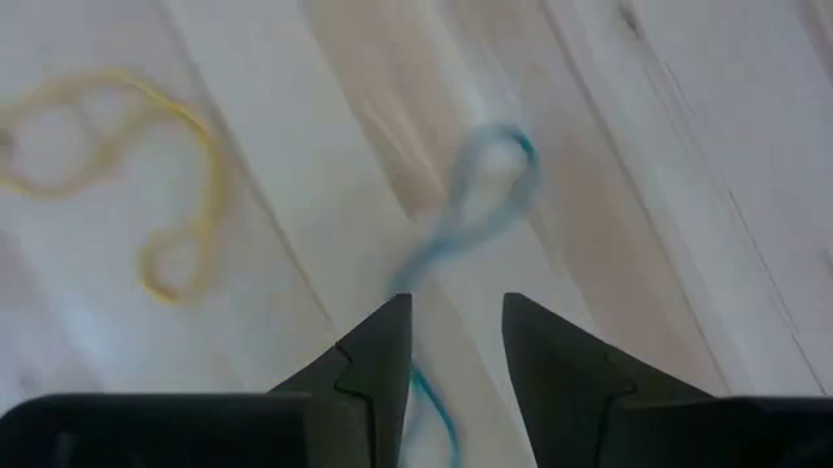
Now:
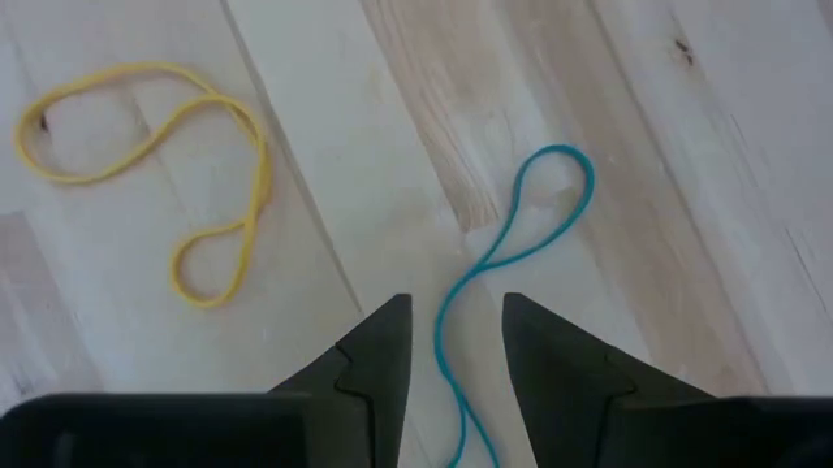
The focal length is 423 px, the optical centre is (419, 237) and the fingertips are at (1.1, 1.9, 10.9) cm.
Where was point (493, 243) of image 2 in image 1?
[439, 223]
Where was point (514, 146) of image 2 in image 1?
[454, 126]
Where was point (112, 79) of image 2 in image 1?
[64, 93]
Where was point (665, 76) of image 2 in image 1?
[608, 45]
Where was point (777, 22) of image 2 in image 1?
out of view
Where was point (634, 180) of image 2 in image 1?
[576, 154]
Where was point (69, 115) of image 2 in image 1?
[29, 130]
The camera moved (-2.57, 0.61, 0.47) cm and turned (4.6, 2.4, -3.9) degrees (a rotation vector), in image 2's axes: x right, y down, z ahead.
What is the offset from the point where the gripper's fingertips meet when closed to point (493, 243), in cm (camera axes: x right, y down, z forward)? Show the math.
In image 1: (439, 223)
Lens distortion: small
Without the rotation = (439, 223) rotated by (-4.6, -2.4, 3.9) degrees = (421, 258)
Parallax in x = 421 - 493 = -72 px
Pixels from centre = 421 - 419 = 2 px
Depth = (focal length · move right - pixels from centre · move ahead) / parallax = (423 · (-2.57) - 2 · 0.47) / (-72) = (-1087.11 - 0.94) / (-72) = -1088.05 / (-72) = 15.1 cm
Right of the camera = (x - centre x) · depth / focal length = (493 - 419) · 15.1 / 423 = 2.6 cm
Down from the camera = (y - centre y) · depth / focal length = (243 - 237) · 15.1 / 423 = 0.2 cm
Offset = (right, down, depth) - fingertips = (2.6, 0.2, 15.1) - (1.1, 1.9, 10.9) = (1.5, -1.7, 4.2) cm
Between the fingers? no
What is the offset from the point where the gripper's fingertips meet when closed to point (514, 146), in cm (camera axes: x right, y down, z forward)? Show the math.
In image 1: (454, 126)
Lens distortion: small
Without the rotation = (454, 126) rotated by (-4.6, -2.4, 3.9) degrees = (442, 164)
Parallax in x = 442 - 514 = -72 px
Pixels from centre = 442 - 419 = 23 px
Depth = (focal length · move right - pixels from centre · move ahead) / parallax = (423 · (-2.57) - 23 · 0.47) / (-72) = (-1087.11 - 10.81) / (-72) = -1097.92 / (-72) = 15.2 cm
Right of the camera = (x - centre x) · depth / focal length = (514 - 419) · 15.2 / 423 = 3.4 cm
Down from the camera = (y - centre y) · depth / focal length = (146 - 237) · 15.2 / 423 = -3.3 cm
Offset = (right, down, depth) - fingertips = (3.4, -3.3, 15.2) - (1.1, 1.9, 10.9) = (2.3, -5.2, 4.3) cm
Between the fingers? no
